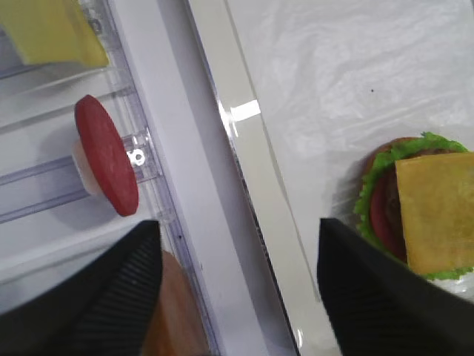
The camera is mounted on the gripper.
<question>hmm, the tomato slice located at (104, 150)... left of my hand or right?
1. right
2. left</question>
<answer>2</answer>
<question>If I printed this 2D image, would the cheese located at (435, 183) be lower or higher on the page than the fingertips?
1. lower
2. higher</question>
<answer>2</answer>
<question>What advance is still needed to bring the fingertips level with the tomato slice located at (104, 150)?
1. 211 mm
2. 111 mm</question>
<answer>2</answer>
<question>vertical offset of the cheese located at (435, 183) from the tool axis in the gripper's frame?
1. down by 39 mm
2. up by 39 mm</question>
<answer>1</answer>
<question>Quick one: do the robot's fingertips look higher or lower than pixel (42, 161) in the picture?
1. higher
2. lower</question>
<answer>2</answer>
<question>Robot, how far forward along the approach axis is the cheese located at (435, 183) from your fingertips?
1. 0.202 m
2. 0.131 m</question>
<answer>2</answer>
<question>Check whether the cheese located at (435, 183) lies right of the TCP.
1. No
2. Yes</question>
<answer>2</answer>
